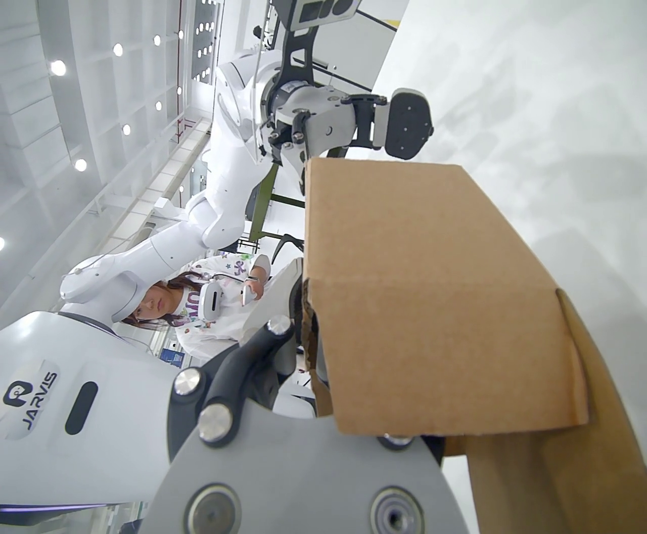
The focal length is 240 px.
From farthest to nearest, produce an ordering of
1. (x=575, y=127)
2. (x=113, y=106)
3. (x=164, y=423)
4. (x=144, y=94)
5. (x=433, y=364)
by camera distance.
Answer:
(x=144, y=94), (x=113, y=106), (x=164, y=423), (x=575, y=127), (x=433, y=364)

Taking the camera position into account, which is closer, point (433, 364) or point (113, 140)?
point (433, 364)

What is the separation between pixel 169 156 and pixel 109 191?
1.747 meters

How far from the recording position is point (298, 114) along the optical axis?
214 mm

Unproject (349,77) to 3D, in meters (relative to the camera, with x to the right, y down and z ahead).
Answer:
(0.160, -0.957, 1.311)

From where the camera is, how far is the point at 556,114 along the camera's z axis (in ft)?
0.556

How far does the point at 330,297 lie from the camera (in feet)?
0.226

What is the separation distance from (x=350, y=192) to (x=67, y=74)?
19.058ft

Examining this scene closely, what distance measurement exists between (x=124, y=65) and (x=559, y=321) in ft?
21.538

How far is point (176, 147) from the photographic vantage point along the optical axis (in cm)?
594.8

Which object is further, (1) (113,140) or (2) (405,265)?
(1) (113,140)

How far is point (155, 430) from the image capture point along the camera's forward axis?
35.8cm

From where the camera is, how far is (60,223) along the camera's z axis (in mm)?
3785

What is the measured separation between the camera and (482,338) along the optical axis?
2.59 inches

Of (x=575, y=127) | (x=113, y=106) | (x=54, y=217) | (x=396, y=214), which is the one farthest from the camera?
(x=113, y=106)

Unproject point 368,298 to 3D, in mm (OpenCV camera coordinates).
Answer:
(14, 13, 70)

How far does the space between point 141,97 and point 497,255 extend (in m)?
6.859

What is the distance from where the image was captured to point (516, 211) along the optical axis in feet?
0.632

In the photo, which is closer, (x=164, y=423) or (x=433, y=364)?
(x=433, y=364)

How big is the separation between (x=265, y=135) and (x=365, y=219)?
0.206 metres

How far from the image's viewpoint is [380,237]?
87 mm

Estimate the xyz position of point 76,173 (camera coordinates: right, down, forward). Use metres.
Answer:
(-4.222, -1.328, 3.916)

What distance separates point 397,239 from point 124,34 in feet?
21.499
